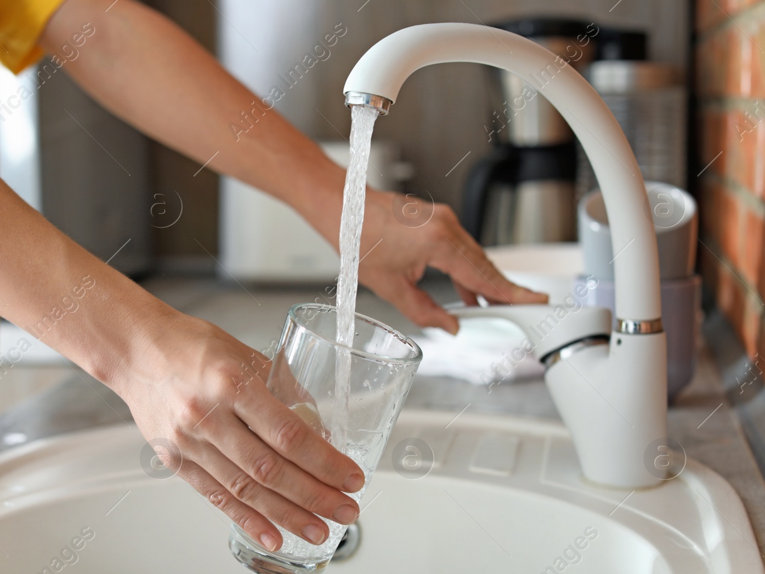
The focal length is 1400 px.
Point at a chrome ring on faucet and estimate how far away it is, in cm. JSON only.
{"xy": [572, 350], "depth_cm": 83.7}
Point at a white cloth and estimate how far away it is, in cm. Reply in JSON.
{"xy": [478, 353], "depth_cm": 114.1}
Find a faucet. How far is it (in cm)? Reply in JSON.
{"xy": [565, 338], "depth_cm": 84.0}
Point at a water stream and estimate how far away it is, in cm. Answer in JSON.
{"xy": [345, 332], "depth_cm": 70.1}
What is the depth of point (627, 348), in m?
0.817
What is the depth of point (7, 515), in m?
0.827
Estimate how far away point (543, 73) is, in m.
0.761
